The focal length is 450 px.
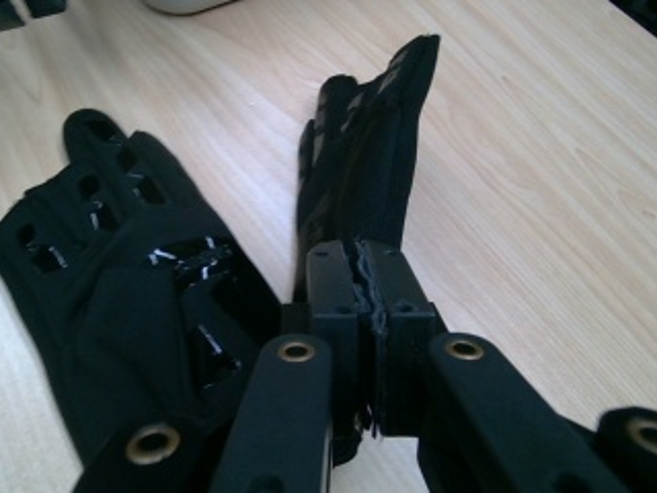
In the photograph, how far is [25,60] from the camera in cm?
25.7

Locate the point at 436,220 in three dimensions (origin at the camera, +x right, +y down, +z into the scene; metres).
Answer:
(0.062, -0.015, 0.261)

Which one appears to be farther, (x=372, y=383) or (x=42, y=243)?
(x=42, y=243)

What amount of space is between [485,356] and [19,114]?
0.273 metres

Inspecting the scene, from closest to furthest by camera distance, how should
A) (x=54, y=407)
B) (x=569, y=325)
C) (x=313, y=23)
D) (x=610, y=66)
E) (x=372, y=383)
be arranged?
(x=372, y=383) < (x=54, y=407) < (x=569, y=325) < (x=313, y=23) < (x=610, y=66)

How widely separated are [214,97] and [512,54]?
0.237 metres

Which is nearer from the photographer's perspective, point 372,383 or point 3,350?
point 372,383

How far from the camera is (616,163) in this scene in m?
0.317

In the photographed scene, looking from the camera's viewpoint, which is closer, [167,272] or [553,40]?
[167,272]

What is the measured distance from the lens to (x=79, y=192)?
0.208 m

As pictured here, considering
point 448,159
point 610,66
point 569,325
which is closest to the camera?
point 569,325

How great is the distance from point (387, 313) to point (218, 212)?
17.3 centimetres

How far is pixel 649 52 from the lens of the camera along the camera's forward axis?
396 mm

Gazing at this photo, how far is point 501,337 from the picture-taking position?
233 mm

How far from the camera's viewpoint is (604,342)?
24.5 cm

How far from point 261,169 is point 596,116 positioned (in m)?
0.258

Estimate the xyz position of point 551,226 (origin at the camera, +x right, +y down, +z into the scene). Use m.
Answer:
(0.136, -0.012, 0.276)

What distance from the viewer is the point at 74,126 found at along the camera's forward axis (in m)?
0.228

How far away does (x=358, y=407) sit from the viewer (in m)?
0.080

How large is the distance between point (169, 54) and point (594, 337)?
11.92 inches

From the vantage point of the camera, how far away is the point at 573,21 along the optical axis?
0.394 meters

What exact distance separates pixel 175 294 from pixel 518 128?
25.4cm

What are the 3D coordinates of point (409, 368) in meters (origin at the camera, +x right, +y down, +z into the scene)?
(0.014, 0.021, 0.077)
